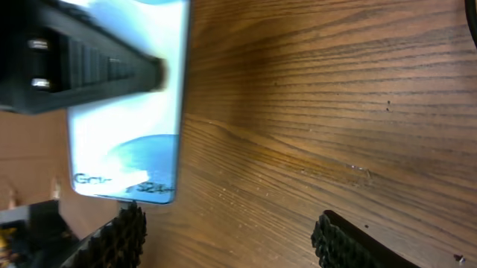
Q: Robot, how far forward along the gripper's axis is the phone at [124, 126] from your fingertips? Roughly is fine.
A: 0.08 m from the fingertips.
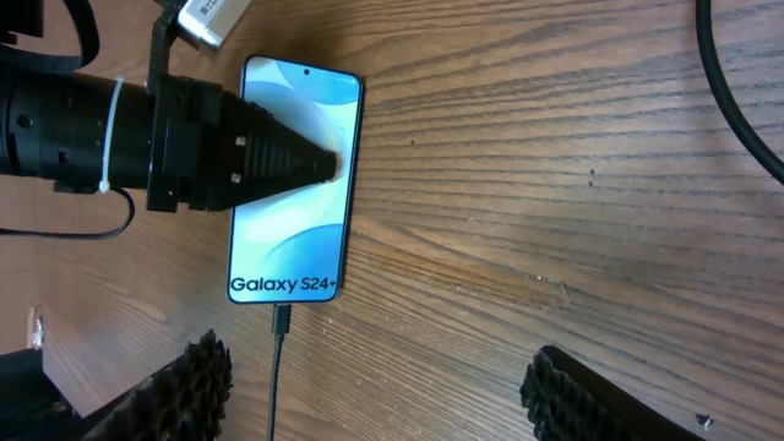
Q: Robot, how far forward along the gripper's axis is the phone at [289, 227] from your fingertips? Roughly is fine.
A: 0.17 m from the fingertips.
